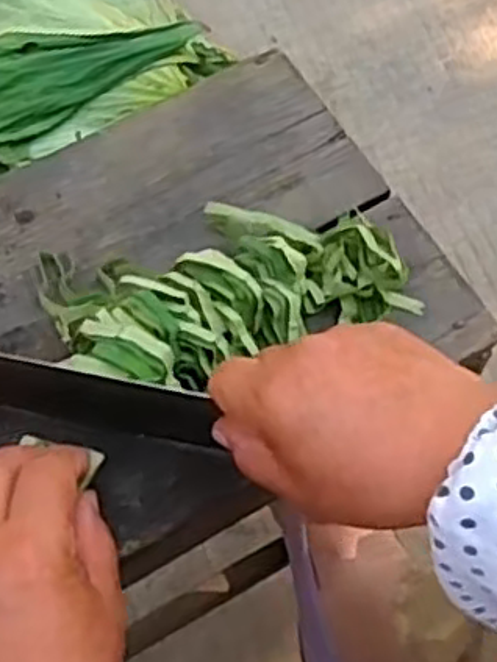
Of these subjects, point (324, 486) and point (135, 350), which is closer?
point (324, 486)

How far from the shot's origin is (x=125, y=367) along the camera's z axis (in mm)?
471

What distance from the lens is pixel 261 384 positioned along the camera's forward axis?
1.245ft

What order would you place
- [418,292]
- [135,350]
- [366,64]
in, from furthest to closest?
[366,64] → [418,292] → [135,350]

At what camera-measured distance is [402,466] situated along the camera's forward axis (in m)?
0.359

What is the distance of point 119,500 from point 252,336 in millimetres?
113

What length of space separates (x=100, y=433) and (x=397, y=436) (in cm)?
18.5

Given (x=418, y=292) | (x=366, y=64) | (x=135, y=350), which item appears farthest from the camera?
(x=366, y=64)

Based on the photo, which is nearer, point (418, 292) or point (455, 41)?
point (418, 292)

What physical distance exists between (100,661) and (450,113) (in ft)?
3.204

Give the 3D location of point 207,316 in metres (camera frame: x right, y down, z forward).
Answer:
(-0.023, -0.008, 0.499)

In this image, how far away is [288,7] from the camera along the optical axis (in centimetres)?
125.5

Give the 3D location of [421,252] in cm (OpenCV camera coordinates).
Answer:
(10.2, -4.7, 54.7)

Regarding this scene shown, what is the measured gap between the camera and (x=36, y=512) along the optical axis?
0.372m

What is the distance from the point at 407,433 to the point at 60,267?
0.834ft

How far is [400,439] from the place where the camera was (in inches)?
14.20

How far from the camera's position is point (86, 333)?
489mm

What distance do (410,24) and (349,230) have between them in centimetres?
82.2

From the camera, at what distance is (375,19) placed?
48.89 inches

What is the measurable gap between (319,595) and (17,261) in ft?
1.149

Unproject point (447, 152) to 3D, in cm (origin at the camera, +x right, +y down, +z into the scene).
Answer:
(25.3, -22.7, 116.5)

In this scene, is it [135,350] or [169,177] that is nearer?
[135,350]

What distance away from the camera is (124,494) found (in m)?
0.482
